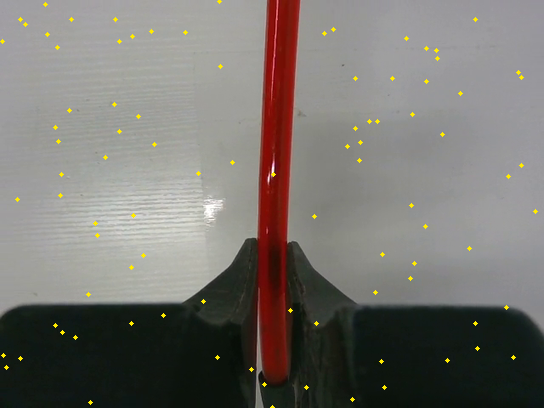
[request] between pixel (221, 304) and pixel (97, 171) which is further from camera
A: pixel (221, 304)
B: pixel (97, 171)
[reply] B
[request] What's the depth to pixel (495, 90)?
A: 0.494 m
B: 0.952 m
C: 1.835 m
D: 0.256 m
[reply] D
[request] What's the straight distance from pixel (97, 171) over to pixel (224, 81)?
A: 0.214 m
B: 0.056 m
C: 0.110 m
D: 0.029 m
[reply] C
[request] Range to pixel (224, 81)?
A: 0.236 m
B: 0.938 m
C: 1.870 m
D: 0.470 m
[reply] A
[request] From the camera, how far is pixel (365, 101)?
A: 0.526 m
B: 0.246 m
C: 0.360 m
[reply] B
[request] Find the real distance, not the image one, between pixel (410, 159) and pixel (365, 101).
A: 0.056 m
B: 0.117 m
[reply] A
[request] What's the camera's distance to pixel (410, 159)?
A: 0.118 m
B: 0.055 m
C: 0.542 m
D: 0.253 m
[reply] D
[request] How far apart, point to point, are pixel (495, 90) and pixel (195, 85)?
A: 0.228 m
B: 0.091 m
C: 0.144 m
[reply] A
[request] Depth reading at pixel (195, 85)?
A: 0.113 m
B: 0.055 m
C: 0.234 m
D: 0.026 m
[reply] C
